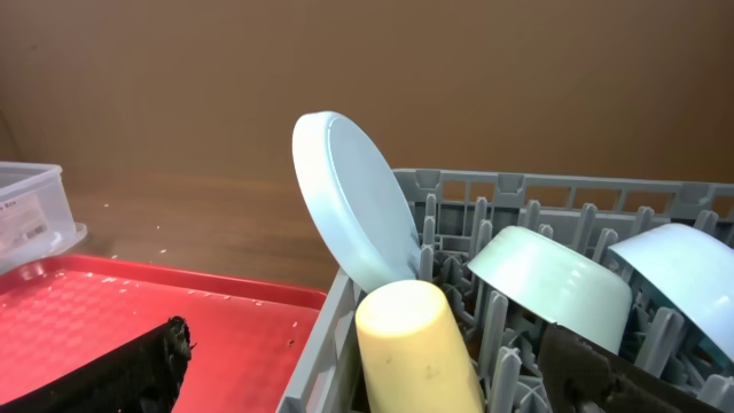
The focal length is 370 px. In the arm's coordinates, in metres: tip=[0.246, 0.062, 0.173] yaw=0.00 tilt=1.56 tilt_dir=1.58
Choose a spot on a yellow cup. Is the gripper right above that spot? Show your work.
Yellow cup: at (419, 343)
Spot straight below the gripper: below the image
Offset right in the image: about 0.028 m
Offset up in the image: about 0.082 m
Image right, in the arm's axes = (cos(yaw), sin(yaw)) = (cos(0.00), sin(0.00)) = (1.000, 0.000)
Image up, in the arm's axes = (-sin(yaw), cos(yaw)) = (0.000, 1.000)
Move = offset right * image right + offset up * image up = 0.028 * (1.000, 0.000) + 0.082 * (0.000, 1.000) = (0.028, 0.082) m
Target = tip + move = (0.246, 0.062) + (0.028, 0.082) = (0.274, 0.144) m
Distance to move = sqrt(0.028^2 + 0.082^2) = 0.087 m
Lined up (within 0.02 m)? 0.087 >= 0.02, so no
